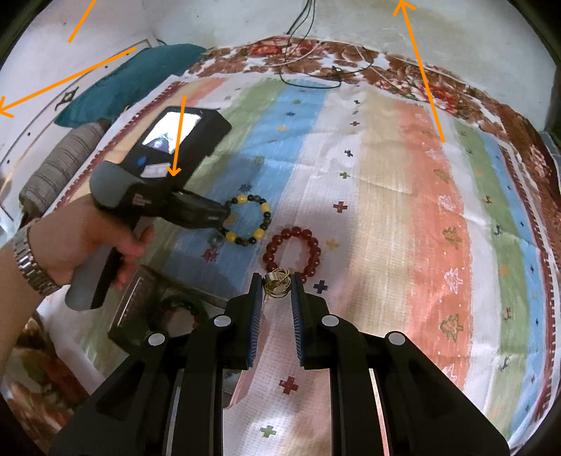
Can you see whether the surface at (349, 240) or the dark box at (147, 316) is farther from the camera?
the surface at (349, 240)
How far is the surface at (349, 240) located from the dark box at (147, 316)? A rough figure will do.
approximately 0.26 m
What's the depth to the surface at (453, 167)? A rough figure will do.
approximately 0.33 m
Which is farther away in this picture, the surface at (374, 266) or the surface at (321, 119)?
the surface at (321, 119)
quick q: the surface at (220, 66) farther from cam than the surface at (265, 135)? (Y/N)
Y
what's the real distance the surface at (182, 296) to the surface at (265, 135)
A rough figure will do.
approximately 0.32 m
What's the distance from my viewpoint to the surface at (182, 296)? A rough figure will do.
approximately 0.23 m
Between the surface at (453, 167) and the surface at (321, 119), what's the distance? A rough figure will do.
approximately 0.30 m
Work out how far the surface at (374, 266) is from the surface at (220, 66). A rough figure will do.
approximately 0.86 m
